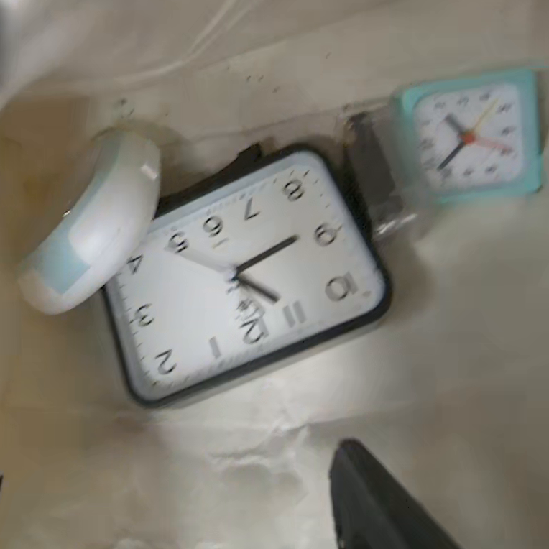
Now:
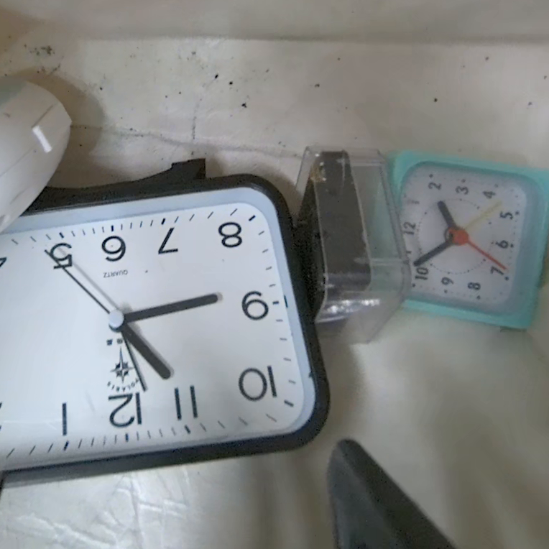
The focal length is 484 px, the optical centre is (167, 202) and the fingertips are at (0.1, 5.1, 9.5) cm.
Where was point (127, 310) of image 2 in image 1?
[235, 265]
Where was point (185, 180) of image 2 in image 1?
[249, 163]
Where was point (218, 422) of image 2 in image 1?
[319, 321]
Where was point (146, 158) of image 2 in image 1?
[216, 153]
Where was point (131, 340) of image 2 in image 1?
[245, 283]
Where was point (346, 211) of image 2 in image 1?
[375, 159]
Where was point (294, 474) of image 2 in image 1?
[382, 341]
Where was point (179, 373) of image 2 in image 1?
[284, 296]
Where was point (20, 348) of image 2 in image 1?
[170, 311]
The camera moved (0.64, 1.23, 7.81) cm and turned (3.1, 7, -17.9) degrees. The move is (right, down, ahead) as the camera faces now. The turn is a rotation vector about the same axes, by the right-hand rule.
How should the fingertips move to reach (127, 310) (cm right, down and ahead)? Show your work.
In image 1: (235, 265)
Lens distortion: small
Without the rotation = (235, 265) rotated by (-3.1, -7, 17.9) degrees = (150, 300)
Shift in x = 150 − 127 = 23 px
Pixels from centre = 150 − 167 = -17 px
Depth = (focal length × move right − pixels from centre × move ahead) ÷ shift = (484 × 0.64 − (-17) × 7.81) ÷ 23 = (309.76 − (-132.77)) ÷ 23 = 442.53 ÷ 23 = 19.2 cm
Right of the camera ≈ -1.6 cm
Down from the camera ≈ 4.0 cm
From the fingertips = (right, down, depth) − fingertips = (-1.6, 4.0, 19.2) − (0.1, 5.1, 9.5) = (-1.7, -1.1, 9.7) cm
Between the fingers? no
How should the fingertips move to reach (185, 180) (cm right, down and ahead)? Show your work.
In image 1: (249, 163)
Lens distortion: small
Without the rotation = (249, 163) rotated by (-3.1, -7, 17.9) degrees = (194, 207)
Shift in y = 207 − 180 = 27 px
Pixels from centre = 207 − 202 = 5 px
Depth = (focal length × move down − pixels from centre × move ahead) ÷ shift = (484 × 1.23 − 5 × 7.81) ÷ 27 = (595.32 − 39.05) ÷ 27 = 556.27 ÷ 27 = 20.6 cm
Right of the camera = (x − centre x) × depth ÷ focal length = (185 − 167) × 20.6 ÷ 484 = 0.8 cm
Down from the camera = (y − centre y) × depth ÷ focal length = (180 − 202) × 20.6 ÷ 484 = -0.9 cm
From the fingertips = (right, down, depth) − fingertips = (0.8, -0.9, 20.6) − (0.1, 5.1, 9.5) = (0.7, -6.0, 11.1) cm
Between the fingers? no
